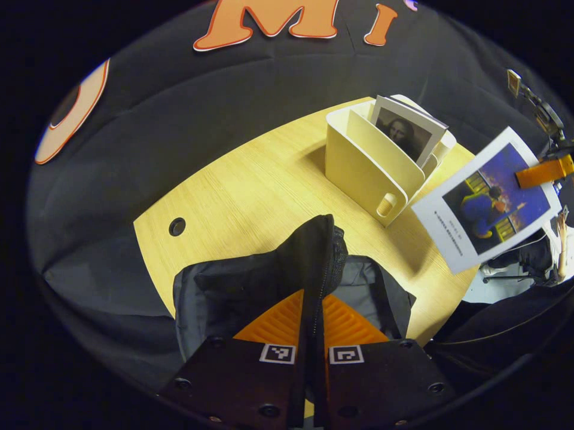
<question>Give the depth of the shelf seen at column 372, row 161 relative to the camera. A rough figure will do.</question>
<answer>Around 0.31 m.</answer>
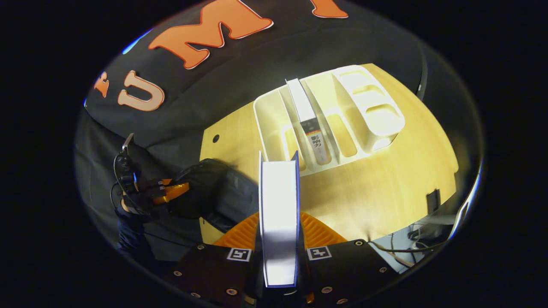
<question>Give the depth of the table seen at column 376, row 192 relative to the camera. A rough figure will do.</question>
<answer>Around 0.29 m.</answer>
